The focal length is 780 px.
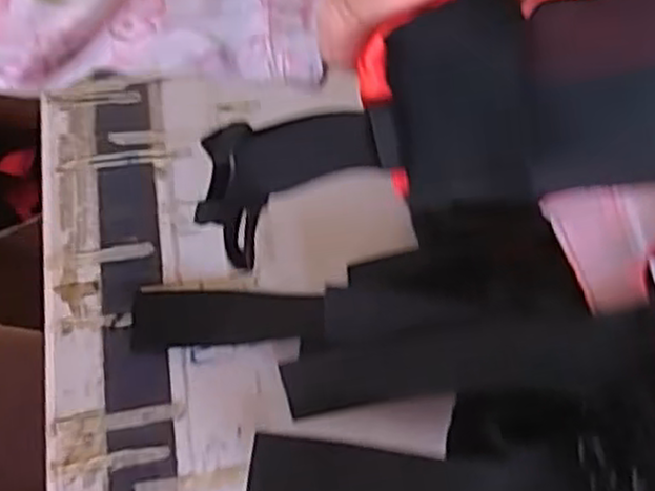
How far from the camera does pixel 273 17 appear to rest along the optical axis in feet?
1.029

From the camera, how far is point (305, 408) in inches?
18.71

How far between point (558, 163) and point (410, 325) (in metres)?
0.148

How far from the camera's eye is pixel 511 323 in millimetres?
417

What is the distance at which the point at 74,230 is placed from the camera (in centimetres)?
53.4

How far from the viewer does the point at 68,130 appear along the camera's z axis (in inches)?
22.43

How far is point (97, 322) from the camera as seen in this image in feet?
1.656

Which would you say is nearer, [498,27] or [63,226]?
[498,27]

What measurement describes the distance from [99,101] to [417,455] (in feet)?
1.139

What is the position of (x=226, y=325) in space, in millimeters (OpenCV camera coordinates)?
(-63, 50, 499)

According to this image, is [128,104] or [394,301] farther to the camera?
[128,104]

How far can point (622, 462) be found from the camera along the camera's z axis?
1.219 feet

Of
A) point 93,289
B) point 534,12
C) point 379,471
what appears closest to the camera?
point 534,12

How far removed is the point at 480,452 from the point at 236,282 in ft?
0.653

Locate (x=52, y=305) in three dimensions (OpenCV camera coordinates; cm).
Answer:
(-17.3, 3.8, 50.9)

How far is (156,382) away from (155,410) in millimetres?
17

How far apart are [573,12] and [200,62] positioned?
15.4 cm

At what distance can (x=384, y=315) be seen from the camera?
1.483 ft

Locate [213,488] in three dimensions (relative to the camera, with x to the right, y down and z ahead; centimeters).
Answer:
(-6.5, 14.2, 46.2)

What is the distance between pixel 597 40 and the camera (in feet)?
0.957

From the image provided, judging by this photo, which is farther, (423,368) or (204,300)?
(204,300)

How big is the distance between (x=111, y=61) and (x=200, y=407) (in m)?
0.232

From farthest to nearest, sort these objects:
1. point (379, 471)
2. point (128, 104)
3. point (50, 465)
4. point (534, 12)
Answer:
point (128, 104) > point (50, 465) > point (379, 471) > point (534, 12)
